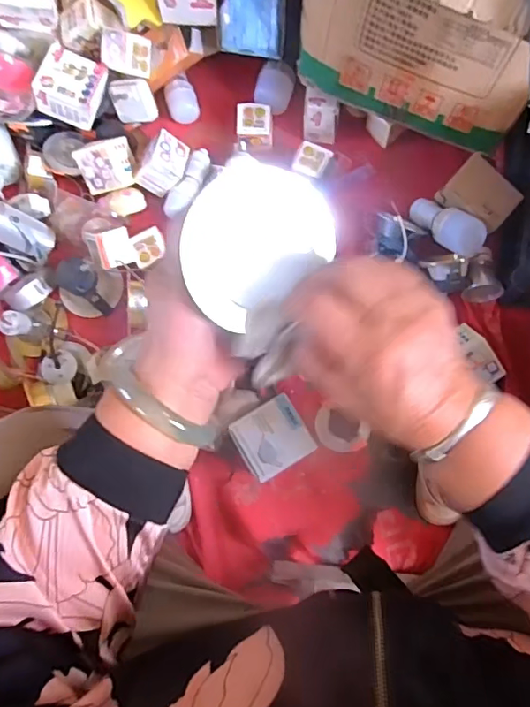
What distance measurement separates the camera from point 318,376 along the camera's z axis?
0.940 ft

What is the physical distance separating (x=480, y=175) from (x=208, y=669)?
75.7cm

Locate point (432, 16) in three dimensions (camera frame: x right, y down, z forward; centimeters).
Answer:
(20.5, -40.1, 60.4)

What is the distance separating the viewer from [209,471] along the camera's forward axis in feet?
2.70

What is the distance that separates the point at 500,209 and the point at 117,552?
0.72 metres

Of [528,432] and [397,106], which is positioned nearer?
[528,432]

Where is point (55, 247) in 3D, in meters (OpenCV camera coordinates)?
(-0.320, -0.163, 0.873)

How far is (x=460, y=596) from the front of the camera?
37.8 centimetres

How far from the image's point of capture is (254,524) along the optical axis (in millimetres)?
816

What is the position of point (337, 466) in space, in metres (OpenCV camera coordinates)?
(0.123, 0.184, 0.804)

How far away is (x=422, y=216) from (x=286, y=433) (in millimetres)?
420

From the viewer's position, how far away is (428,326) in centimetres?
25.6

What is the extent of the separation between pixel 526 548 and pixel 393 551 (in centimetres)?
53.4

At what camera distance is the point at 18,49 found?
33.76 inches

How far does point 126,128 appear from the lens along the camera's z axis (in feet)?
2.98

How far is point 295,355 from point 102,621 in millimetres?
194

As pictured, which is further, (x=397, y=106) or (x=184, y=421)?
(x=397, y=106)

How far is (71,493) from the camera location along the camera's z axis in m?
0.30

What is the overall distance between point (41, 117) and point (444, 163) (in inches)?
26.53

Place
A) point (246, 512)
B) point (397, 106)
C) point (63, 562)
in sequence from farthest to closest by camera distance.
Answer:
1. point (246, 512)
2. point (397, 106)
3. point (63, 562)

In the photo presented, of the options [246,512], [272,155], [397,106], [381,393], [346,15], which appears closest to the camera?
[381,393]

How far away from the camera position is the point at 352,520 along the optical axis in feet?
2.62
